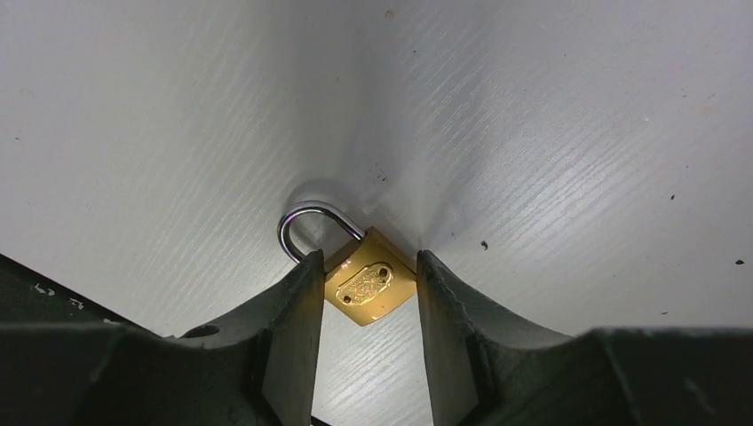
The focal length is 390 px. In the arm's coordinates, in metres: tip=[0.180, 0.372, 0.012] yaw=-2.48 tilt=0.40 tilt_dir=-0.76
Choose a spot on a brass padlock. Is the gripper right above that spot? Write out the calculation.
Brass padlock: pixel (373, 286)
Going straight down, the gripper lands at: (370, 256)
Gap right in the image: about 0.002 m
Gap up in the image: about -0.014 m
Image right, in the arm's axes = (cos(yaw), sin(yaw)) = (cos(-2.48), sin(-2.48)) = (-0.789, -0.614)
Image up, in the arm's axes = (-sin(yaw), cos(yaw)) = (0.614, -0.789)
Move = gap right * image right + gap up * image up = 0.002 * (-0.789, -0.614) + (-0.014) * (0.614, -0.789) = (-0.010, 0.010) m
New position = tip + move = (0.180, 0.372) + (-0.010, 0.010) = (0.170, 0.382) m
Length of the move = sqrt((-0.010)^2 + 0.010^2) = 0.014 m
Lined up (within 0.02 m)? 0.014 < 0.02, so yes
